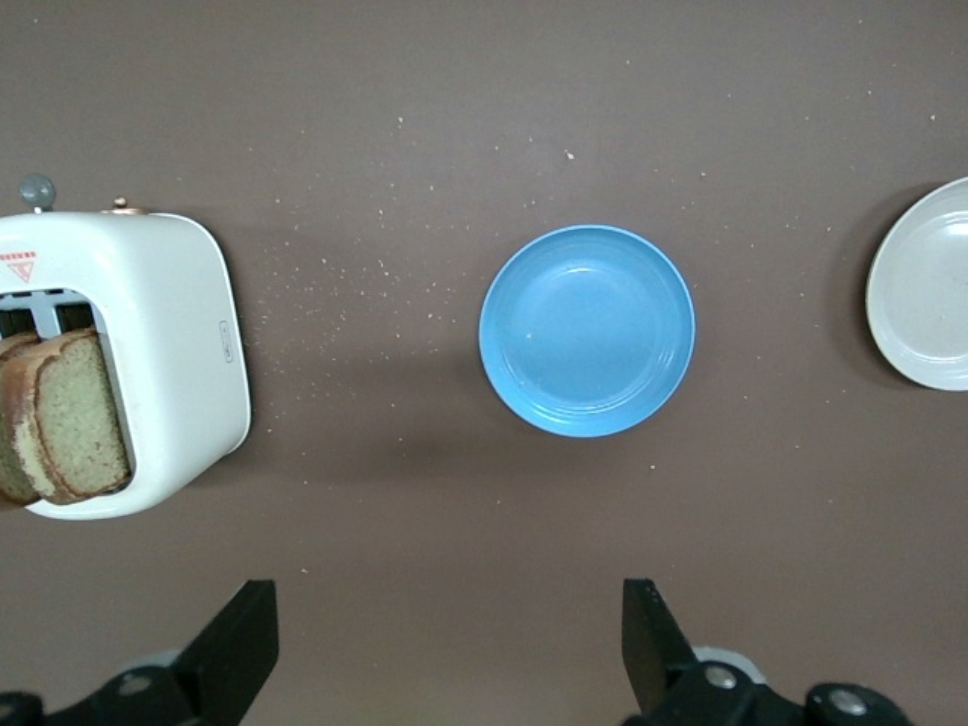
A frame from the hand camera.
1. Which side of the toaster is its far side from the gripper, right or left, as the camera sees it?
Left.
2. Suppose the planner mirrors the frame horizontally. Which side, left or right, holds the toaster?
Right.
